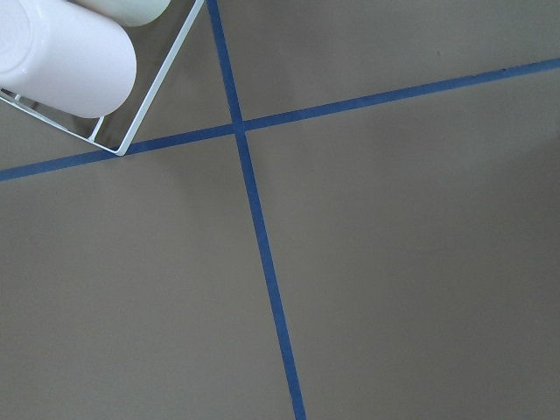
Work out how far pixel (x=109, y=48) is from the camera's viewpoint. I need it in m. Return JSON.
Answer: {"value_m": 0.267}
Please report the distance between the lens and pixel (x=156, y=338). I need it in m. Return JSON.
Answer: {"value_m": 0.369}
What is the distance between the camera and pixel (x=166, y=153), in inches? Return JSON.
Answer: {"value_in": 15.0}
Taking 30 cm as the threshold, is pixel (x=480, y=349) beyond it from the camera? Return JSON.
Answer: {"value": true}
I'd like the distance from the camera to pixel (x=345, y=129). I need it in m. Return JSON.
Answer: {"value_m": 0.388}
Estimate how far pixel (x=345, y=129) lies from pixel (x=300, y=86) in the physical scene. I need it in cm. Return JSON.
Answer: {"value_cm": 5.9}
